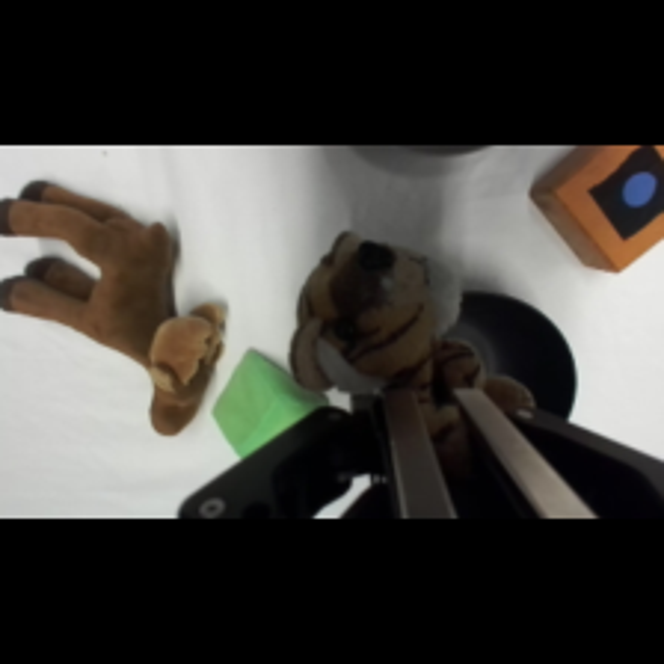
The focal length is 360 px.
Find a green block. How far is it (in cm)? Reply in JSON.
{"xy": [262, 398], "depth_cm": 31.9}
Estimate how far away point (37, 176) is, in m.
0.301
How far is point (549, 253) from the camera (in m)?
0.314
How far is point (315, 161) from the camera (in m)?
0.295
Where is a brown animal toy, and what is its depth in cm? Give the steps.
Position in the image: (128, 309)
Edge pixels: (80, 331), (162, 227)
Span in the image = sqrt((162 - 80)^2 + (331 - 227)^2) = 132 px
Actual span: about 10.7 cm
Distance from the camera = focal length * actual span / span in the image = 360 * 10.7 / 132 = 29.2 cm
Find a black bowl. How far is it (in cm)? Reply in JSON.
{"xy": [514, 336], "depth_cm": 31.0}
